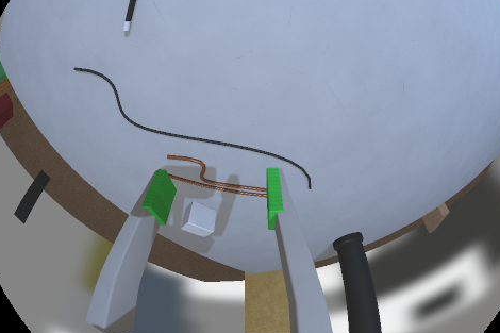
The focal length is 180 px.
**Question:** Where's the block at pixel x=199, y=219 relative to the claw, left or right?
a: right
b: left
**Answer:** b

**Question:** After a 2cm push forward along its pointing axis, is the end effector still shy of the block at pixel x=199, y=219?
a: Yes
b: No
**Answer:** a

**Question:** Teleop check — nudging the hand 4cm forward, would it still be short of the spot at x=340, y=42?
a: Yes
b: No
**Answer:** a

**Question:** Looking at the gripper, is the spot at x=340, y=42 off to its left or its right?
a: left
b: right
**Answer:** b

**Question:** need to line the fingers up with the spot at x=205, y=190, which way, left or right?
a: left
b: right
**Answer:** a

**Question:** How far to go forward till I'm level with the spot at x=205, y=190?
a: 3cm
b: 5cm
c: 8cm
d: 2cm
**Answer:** c

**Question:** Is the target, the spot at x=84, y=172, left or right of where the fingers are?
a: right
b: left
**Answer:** b

